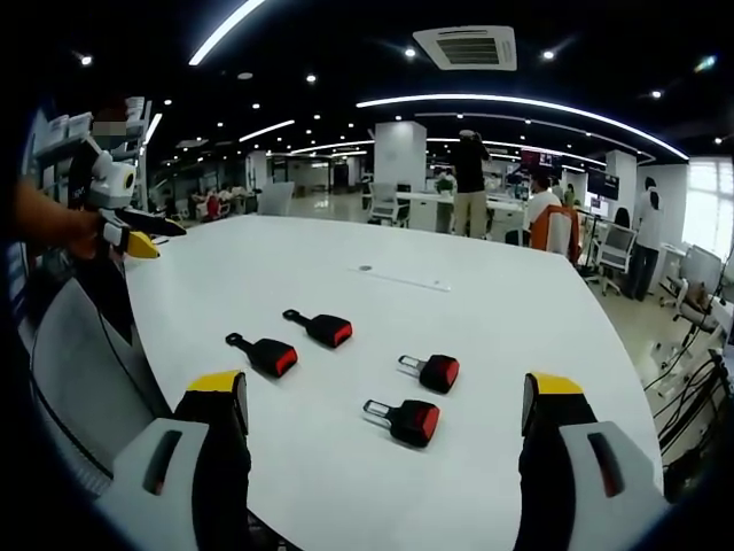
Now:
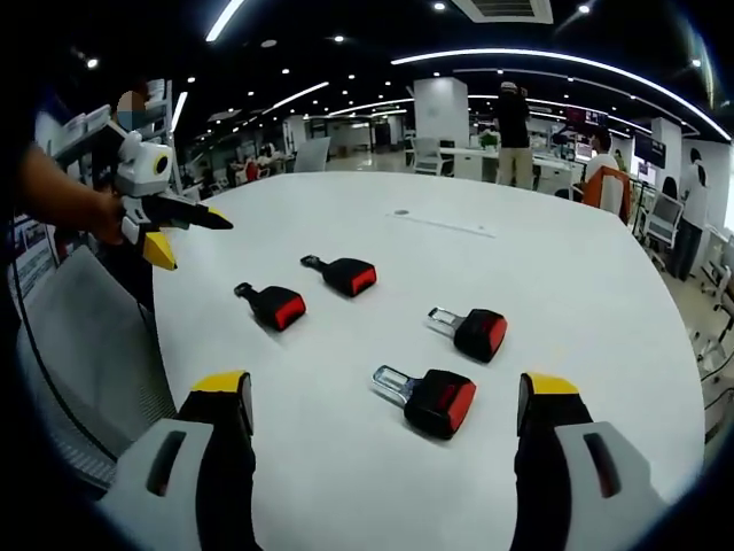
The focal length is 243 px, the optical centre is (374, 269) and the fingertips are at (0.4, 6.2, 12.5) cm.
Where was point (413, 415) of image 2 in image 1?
[397, 433]
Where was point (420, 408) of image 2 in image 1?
[401, 426]
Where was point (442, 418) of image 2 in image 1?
[418, 432]
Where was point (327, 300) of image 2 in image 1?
[313, 350]
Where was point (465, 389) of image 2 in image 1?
[431, 412]
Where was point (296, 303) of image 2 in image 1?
[290, 354]
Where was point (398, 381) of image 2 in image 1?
[382, 411]
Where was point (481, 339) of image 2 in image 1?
[440, 377]
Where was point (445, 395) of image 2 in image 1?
[419, 416]
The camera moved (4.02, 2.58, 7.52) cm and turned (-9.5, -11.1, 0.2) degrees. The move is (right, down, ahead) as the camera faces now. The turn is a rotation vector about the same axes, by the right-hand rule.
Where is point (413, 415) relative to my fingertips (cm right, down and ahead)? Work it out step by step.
Match in image 1: (397, 433)
Lens distortion: too large to triangulate
Depth ~ 16.7 cm
Right of the camera ~ 3.1 cm
Down from the camera ~ 11.7 cm
Offset = (right, down, depth) - fingertips = (3.1, 11.7, 16.7) - (0.4, 6.2, 12.5) = (2.7, 5.5, 4.2) cm
Between the fingers? no
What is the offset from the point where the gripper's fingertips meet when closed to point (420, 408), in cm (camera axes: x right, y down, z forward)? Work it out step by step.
Match in image 1: (401, 426)
Lens distortion: too large to triangulate
Depth ~ 16.4 cm
Right of the camera ~ 3.6 cm
Down from the camera ~ 10.8 cm
Offset = (right, down, depth) - fingertips = (3.6, 10.8, 16.4) - (0.4, 6.2, 12.5) = (3.2, 4.6, 3.9) cm
Between the fingers? no
